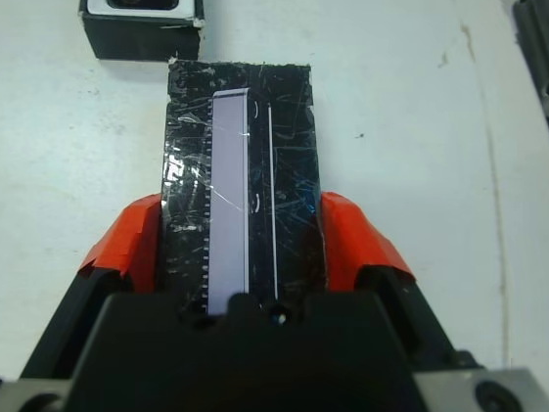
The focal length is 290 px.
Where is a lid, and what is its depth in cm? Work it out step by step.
Position in the image: (241, 128)
Edges: (161, 187), (318, 187)
Apparent size = 318 - 161 = 157 px
Physical size ≈ 5.8 cm
Distance = focal length * physical size / apparent size = 290 * 5.8 / 157 = 10.7 cm
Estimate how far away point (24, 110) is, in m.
0.126
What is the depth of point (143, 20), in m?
0.117
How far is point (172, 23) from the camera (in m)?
0.119
